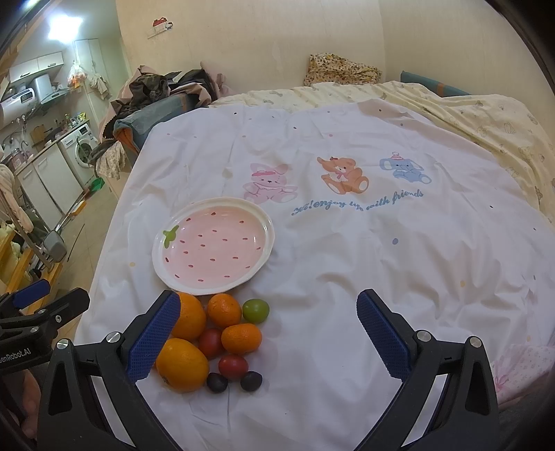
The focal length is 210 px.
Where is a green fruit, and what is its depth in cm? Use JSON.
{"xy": [255, 309], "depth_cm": 24.0}
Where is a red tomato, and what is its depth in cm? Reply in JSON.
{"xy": [234, 367], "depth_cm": 18.9}
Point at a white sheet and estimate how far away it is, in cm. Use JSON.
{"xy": [330, 393], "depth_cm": 15.2}
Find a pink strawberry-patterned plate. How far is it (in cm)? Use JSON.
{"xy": [216, 243], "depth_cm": 35.0}
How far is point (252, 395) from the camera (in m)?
0.172
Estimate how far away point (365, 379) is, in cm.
15.6
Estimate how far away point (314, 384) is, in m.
0.165
